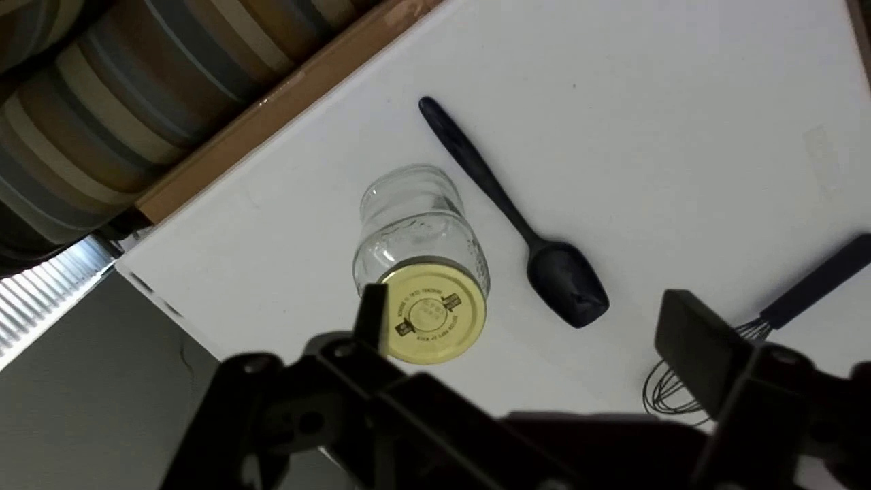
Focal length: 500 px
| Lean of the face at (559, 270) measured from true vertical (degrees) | 64 |
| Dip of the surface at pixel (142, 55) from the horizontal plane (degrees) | 7 |
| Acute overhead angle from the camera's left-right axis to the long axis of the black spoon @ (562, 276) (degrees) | 45 |
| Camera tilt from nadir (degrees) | 26 |
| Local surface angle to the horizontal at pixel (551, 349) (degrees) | 0 |
